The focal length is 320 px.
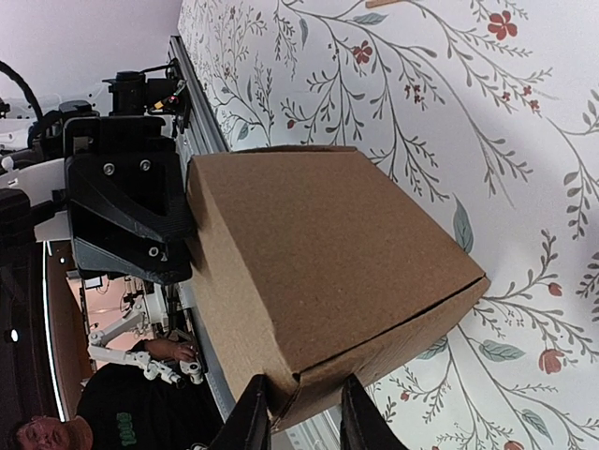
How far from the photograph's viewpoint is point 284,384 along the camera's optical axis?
0.08 m

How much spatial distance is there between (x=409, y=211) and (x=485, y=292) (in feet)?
0.17

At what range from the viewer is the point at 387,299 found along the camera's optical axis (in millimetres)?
98

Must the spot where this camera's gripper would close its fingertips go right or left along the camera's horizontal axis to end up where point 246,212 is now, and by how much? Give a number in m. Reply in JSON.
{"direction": "left", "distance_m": 0.021}

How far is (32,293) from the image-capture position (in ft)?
9.06

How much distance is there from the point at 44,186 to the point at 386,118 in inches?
7.90

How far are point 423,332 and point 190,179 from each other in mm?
114

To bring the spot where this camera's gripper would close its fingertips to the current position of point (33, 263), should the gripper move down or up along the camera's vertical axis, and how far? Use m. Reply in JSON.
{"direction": "down", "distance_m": 0.445}

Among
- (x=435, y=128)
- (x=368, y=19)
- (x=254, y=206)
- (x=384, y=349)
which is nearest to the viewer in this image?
(x=384, y=349)

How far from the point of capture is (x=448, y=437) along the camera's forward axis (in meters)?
0.14

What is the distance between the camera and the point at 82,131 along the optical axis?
0.482ft

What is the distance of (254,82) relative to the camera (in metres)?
0.29

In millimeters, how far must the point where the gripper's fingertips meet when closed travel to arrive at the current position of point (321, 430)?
230

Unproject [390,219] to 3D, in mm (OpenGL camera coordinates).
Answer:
(38, 1, -133)

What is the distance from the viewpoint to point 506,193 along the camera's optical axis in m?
0.11

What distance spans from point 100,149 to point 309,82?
149mm

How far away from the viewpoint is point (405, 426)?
0.571ft

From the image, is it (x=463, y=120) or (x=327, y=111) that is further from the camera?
(x=327, y=111)

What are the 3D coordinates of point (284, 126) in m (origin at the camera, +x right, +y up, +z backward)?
(-0.013, 0.080, -0.254)

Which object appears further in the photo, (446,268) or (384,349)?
(446,268)

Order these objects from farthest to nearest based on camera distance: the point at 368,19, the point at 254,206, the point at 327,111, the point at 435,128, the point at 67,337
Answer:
the point at 67,337
the point at 327,111
the point at 368,19
the point at 435,128
the point at 254,206

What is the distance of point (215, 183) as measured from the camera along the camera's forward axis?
122mm

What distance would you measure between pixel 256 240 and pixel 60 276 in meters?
4.49

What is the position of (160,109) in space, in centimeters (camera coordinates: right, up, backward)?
(-26.0, 21.0, -52.6)

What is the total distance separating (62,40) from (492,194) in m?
0.84

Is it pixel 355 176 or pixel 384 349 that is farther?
pixel 355 176

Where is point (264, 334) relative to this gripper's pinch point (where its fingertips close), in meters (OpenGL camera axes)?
(-0.011, 0.022, 0.009)
